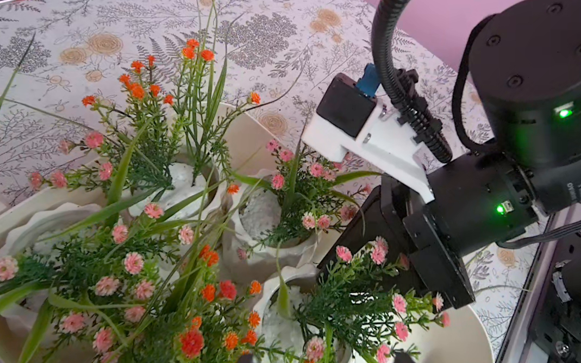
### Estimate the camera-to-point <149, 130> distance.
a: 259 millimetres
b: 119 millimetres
a

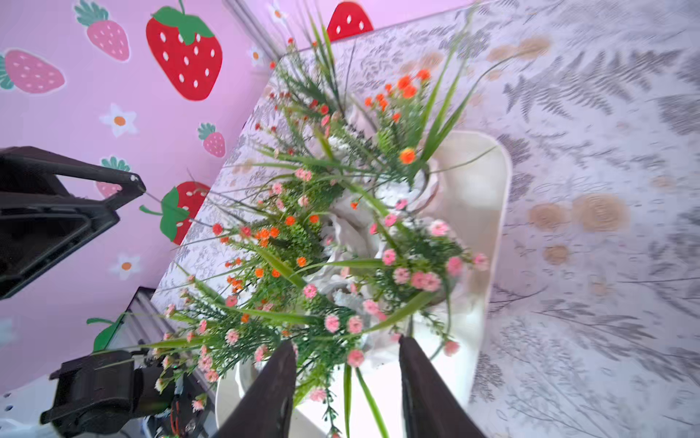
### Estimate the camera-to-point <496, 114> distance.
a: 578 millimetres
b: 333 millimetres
b

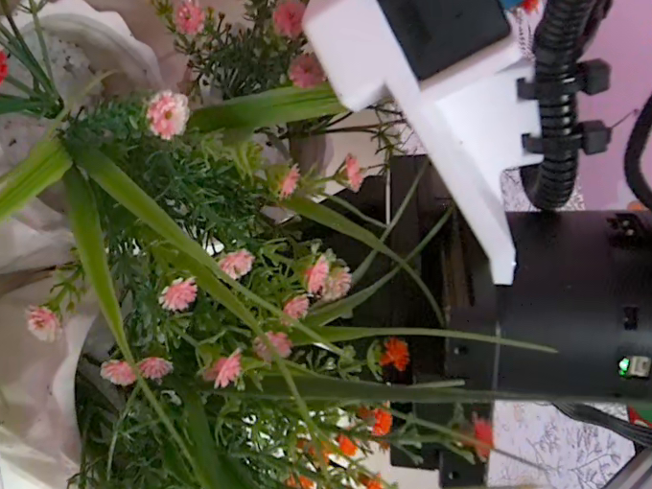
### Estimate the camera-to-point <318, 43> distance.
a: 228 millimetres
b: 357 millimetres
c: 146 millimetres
c

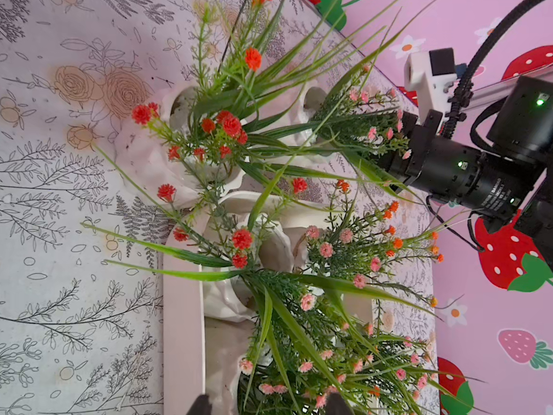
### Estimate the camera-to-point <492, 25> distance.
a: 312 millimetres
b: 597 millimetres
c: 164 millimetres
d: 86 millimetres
b

